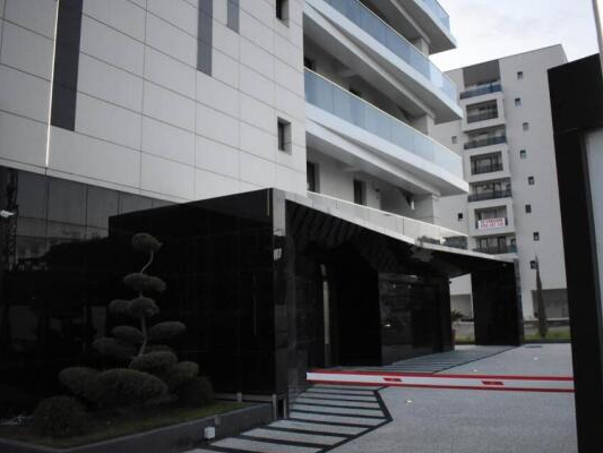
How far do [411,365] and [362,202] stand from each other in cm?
765

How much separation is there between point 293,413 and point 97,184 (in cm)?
611

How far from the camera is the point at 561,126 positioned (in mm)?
5533

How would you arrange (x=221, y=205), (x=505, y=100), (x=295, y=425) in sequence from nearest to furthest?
(x=295, y=425), (x=221, y=205), (x=505, y=100)

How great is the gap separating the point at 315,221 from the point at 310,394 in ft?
13.8

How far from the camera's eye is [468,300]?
60.5m

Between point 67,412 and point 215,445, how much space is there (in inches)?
88.2

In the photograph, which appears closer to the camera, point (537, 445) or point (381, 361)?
point (537, 445)

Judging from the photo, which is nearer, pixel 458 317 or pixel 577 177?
pixel 577 177

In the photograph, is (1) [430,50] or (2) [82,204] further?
(1) [430,50]

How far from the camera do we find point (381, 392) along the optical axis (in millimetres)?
13895

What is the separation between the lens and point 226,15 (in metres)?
15.7

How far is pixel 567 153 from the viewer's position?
545 centimetres

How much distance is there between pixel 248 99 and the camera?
15.9 metres

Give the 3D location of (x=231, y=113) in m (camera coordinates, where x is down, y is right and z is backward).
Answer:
(-2.99, -1.86, -15.23)

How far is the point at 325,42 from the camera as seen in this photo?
2092 centimetres

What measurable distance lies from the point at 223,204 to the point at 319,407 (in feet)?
15.5

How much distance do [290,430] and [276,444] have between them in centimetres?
93

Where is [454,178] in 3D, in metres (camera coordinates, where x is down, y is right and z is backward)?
(-2.38, 7.57, -27.98)

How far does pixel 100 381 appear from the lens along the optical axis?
8909 millimetres

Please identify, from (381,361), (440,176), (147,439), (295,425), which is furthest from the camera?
(440,176)

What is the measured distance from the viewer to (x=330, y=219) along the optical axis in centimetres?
1382

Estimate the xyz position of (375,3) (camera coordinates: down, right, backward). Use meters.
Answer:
(-10.43, 3.45, -26.60)
